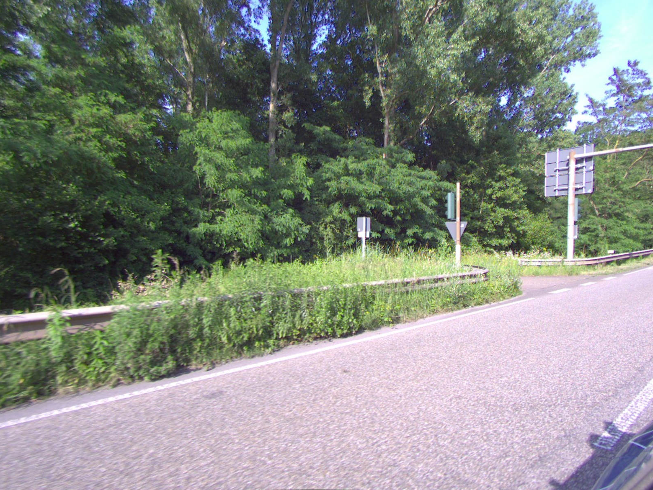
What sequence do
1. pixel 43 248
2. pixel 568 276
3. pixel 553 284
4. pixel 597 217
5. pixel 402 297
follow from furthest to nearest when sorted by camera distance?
1. pixel 597 217
2. pixel 568 276
3. pixel 553 284
4. pixel 43 248
5. pixel 402 297

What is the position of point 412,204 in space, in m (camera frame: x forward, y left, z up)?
(27.36, -5.77, 2.59)

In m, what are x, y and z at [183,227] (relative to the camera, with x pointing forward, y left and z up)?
(18.47, 6.59, 0.79)

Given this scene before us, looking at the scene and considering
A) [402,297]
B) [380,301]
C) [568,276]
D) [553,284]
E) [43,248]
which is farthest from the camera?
[568,276]

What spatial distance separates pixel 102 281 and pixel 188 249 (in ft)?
15.1

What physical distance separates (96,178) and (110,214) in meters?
1.41

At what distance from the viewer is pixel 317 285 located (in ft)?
22.5

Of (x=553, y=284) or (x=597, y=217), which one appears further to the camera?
(x=597, y=217)

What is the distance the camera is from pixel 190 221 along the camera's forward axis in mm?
19064

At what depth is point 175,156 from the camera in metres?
20.2

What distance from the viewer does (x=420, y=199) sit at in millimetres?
32738

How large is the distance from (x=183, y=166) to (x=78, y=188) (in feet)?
22.7

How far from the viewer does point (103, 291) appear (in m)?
13.8

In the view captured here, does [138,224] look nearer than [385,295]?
No

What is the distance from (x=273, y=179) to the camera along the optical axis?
2724 centimetres

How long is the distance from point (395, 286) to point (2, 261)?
12226mm

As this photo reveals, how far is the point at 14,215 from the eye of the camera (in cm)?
1165

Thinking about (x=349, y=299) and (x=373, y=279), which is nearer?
(x=349, y=299)

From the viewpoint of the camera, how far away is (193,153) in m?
19.3

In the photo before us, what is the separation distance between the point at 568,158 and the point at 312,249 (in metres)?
14.5

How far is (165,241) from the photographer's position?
15.7m

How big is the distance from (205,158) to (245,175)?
6.67 ft

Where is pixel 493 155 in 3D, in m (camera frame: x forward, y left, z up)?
(35.68, -14.56, 7.52)
